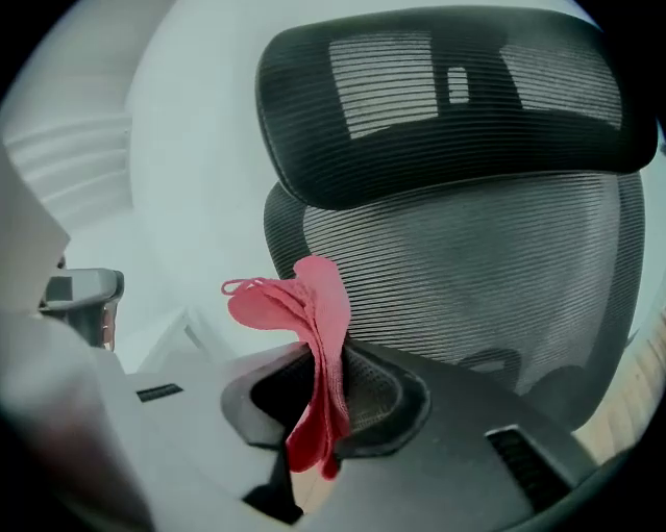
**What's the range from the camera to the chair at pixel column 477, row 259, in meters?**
approximately 0.106 m

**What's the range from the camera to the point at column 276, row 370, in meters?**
approximately 0.064 m

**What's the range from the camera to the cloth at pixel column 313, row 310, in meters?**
approximately 0.096 m

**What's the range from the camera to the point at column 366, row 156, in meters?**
approximately 0.079 m

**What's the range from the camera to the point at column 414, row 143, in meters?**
approximately 0.073 m

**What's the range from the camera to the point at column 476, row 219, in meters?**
approximately 0.099 m

